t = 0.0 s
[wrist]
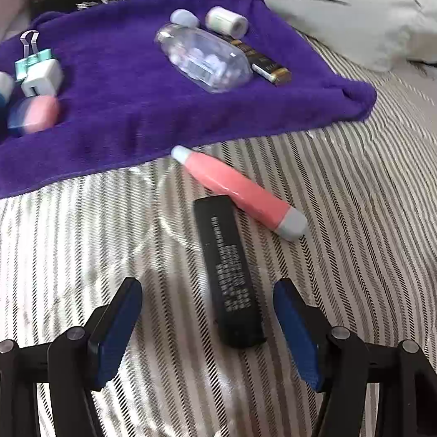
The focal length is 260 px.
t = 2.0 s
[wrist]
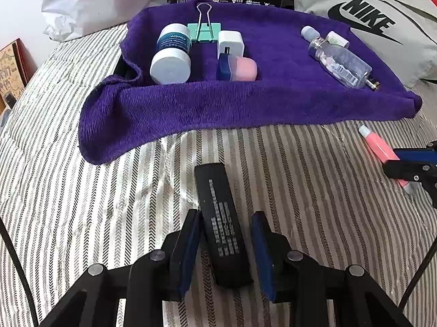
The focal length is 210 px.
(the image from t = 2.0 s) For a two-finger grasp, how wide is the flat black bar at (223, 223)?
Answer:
Somewhere near 2.1 cm.
